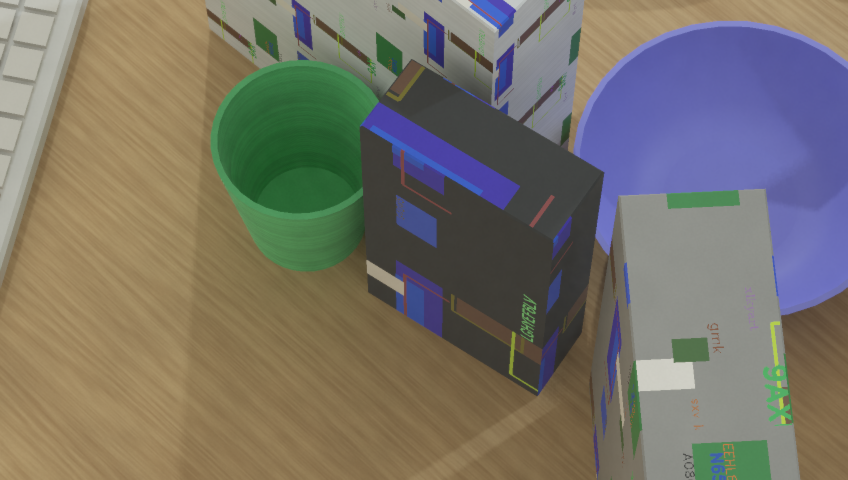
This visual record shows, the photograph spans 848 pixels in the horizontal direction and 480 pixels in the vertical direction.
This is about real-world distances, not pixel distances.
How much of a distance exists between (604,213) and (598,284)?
3.5cm

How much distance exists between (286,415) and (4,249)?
152 mm

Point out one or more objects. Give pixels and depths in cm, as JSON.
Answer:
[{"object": "box", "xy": [477, 225], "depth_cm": 104.8}]

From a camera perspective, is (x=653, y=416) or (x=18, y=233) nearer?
(x=653, y=416)

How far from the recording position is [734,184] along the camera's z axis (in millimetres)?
1209

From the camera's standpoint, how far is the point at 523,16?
103.1cm

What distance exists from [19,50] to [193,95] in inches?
3.35

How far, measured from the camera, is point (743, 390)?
3.135 feet

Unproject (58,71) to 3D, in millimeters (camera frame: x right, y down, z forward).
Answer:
(-174, -80, 1225)

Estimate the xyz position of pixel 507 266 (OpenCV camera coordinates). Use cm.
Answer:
(3.5, 1.1, 106.4)

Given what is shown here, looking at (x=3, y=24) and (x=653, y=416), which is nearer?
(x=653, y=416)

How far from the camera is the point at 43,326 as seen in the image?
1184 millimetres

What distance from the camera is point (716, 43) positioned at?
1208 millimetres

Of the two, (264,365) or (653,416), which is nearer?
(653,416)

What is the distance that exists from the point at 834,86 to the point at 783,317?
111 millimetres

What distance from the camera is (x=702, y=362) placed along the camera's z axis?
0.960 metres

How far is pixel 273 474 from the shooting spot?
115.4cm

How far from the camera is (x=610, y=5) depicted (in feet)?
4.114
